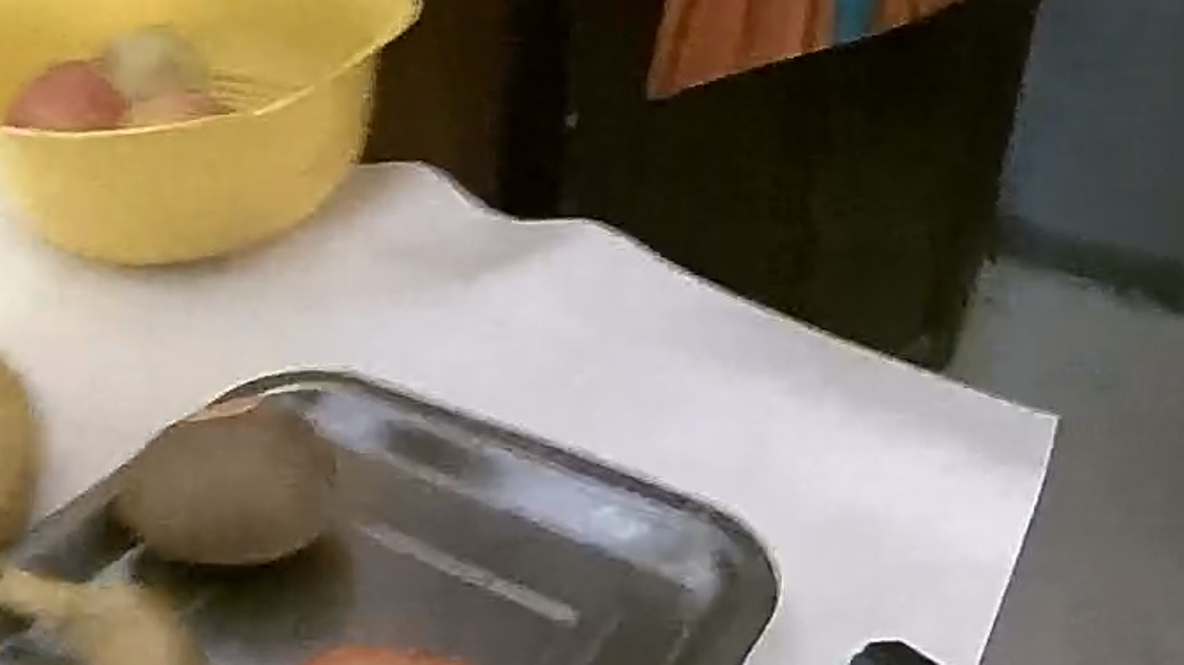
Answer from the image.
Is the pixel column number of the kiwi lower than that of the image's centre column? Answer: yes
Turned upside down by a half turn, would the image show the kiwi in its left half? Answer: no
